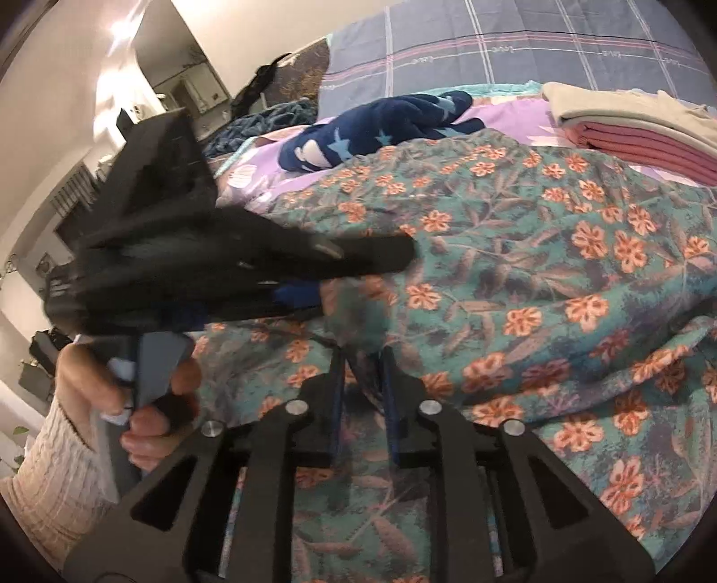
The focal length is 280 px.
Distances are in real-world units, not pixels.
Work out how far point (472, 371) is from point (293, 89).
1331 millimetres

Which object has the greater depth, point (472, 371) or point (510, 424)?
point (472, 371)

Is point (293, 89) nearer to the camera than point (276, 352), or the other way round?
point (276, 352)

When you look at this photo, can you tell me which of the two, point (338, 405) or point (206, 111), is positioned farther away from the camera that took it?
point (206, 111)

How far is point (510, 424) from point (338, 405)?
55 millimetres

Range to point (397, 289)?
145 millimetres

